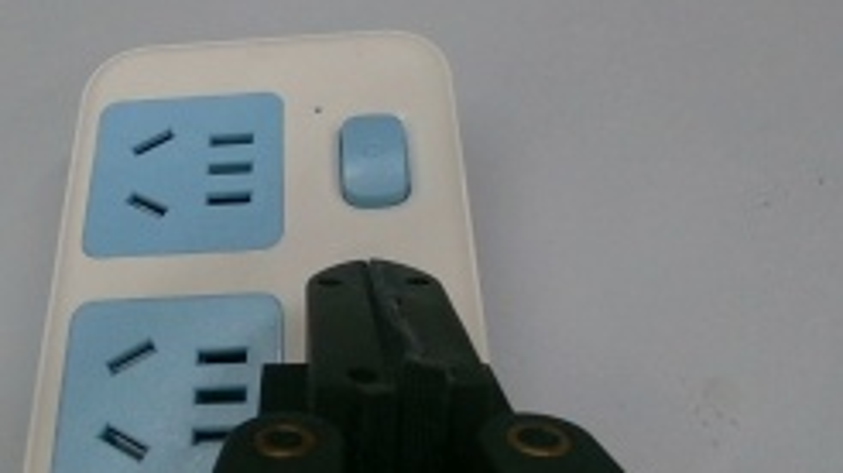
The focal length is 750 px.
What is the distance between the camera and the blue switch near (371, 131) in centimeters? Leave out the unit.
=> 13.0
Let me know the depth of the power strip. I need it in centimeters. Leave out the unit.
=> 13.0
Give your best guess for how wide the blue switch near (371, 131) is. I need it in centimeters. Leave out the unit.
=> 1.1
